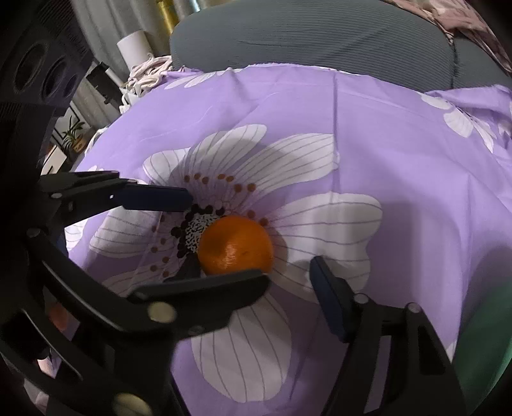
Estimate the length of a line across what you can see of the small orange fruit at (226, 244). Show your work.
Physical span ≈ 4.2 cm
Edge pixels: (198, 245), (271, 243)
Span in the image = √((271 − 198)² + (245 − 243)²) = 73 px
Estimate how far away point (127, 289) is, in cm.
12.9
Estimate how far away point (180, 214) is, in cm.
15.0
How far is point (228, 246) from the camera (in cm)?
10.2
